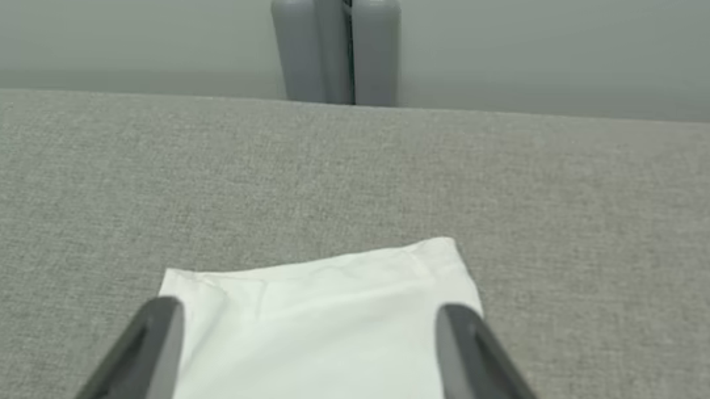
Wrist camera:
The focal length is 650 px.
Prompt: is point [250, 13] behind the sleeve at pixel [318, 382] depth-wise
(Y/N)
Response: Y

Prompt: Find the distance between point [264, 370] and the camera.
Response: about 0.205 m

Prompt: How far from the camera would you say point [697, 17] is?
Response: about 0.520 m

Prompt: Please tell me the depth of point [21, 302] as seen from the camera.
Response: about 0.239 m

